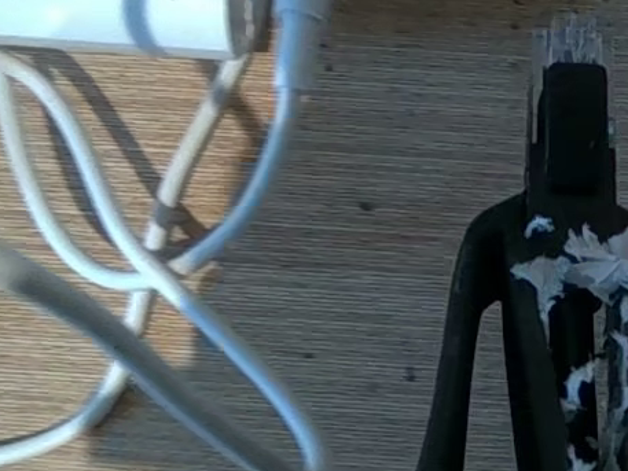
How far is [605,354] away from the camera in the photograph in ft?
0.323

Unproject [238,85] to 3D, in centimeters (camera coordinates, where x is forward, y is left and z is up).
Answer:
(16.0, 1.2, 2.5)

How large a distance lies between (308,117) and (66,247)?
4.4cm

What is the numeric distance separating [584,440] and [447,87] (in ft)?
0.248

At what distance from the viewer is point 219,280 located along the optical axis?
0.507 ft

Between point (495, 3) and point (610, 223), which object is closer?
point (610, 223)

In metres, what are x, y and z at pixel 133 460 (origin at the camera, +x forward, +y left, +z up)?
(0.152, 0.028, -0.037)

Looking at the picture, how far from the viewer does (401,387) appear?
5.72 inches

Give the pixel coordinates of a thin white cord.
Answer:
[22,276]

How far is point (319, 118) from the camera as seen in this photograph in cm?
15.6

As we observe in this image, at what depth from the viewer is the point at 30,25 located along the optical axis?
14.1cm

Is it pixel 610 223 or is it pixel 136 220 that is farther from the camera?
pixel 136 220

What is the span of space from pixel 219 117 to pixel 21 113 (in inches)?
1.35

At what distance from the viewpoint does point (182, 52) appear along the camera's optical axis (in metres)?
0.140

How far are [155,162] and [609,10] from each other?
0.082 meters

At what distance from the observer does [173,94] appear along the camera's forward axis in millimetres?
161

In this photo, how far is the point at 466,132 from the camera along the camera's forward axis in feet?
0.493

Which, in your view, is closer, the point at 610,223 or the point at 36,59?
the point at 610,223

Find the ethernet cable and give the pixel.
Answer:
[570,111]
